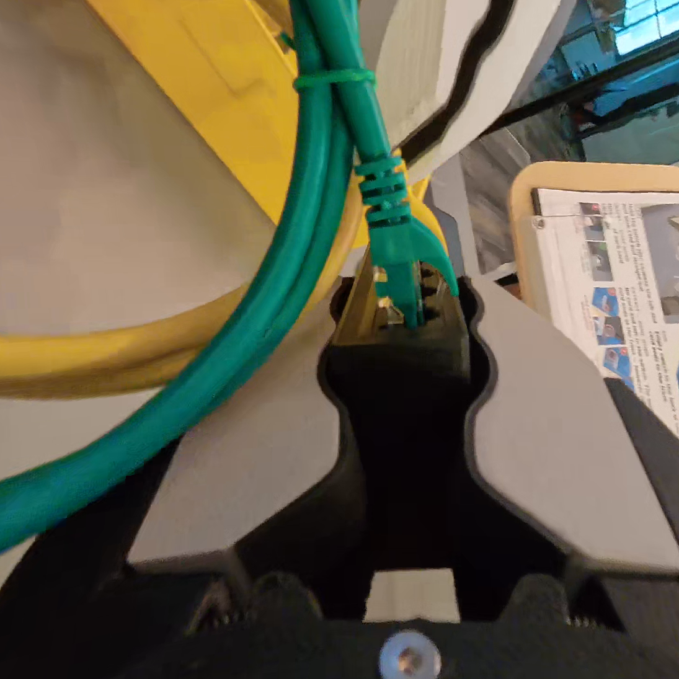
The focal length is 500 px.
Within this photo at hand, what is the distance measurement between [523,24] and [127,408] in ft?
0.878

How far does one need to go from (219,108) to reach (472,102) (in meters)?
0.273

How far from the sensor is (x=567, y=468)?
7.1cm

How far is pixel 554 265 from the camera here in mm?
434

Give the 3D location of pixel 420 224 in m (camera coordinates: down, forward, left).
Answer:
(-0.022, 0.090, -0.016)

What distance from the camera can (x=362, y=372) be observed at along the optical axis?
8.8 cm

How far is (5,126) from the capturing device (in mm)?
278

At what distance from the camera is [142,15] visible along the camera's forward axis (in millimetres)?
315

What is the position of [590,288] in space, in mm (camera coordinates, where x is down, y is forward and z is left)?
(-49, 435, -236)

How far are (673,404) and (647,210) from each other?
195 millimetres

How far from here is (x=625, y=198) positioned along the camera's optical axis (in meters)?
0.461

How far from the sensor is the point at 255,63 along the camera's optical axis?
0.308 meters

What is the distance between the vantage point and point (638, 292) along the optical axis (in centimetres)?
44.1

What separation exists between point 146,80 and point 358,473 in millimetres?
357

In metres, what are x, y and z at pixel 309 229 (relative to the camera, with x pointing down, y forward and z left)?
(-0.018, 0.083, 0.004)

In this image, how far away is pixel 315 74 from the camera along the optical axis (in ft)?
0.256
